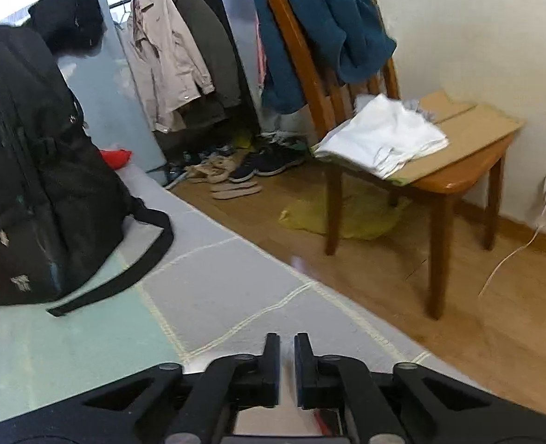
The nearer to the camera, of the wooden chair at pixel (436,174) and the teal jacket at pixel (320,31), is the wooden chair.
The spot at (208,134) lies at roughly 217.7 cm from the camera.
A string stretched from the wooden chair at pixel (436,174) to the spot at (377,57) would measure 38.7 cm.
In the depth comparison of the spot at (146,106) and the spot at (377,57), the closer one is the spot at (377,57).
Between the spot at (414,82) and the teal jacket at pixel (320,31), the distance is 48.7 cm.
